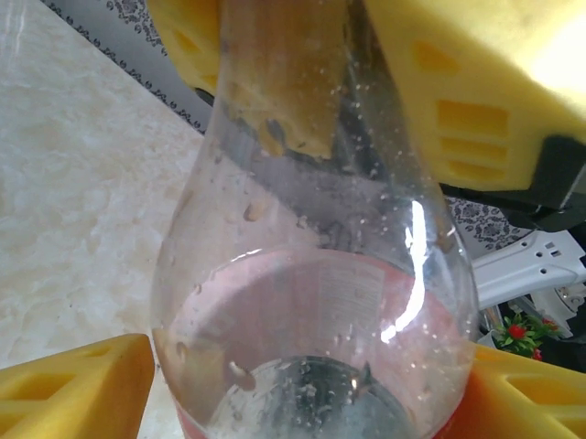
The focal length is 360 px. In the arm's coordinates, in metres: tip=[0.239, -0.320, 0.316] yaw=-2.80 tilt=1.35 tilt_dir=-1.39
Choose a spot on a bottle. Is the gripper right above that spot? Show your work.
Bottle: pixel (310, 302)
Spot straight below the gripper: (290, 353)
Offset right in the image ≈ -0.018 m, after correcting for the viewing angle (in raw pixels, the point is right of the landing spot)
Offset up in the image ≈ -0.008 m, after correcting for the viewing angle (in raw pixels, the point is above the landing spot)
Image right, in the arm's axes = (cos(yaw), sin(yaw)) = (cos(-2.80), sin(-2.80)) = (-0.942, -0.335)
Image up, in the arm's axes = (-sin(yaw), cos(yaw)) = (0.335, -0.942)
Move = offset right × image right + offset up × image up = -0.018 × (-0.942, -0.335) + (-0.008) × (0.335, -0.942) = (0.014, 0.014) m
Goal = tip + move = (0.239, -0.320) + (0.014, 0.014) = (0.253, -0.306) m
Distance to move = √(0.014² + 0.014²) = 0.01980 m
Lined up (within 0.02 m)? 0.01980 < 0.02, so yes
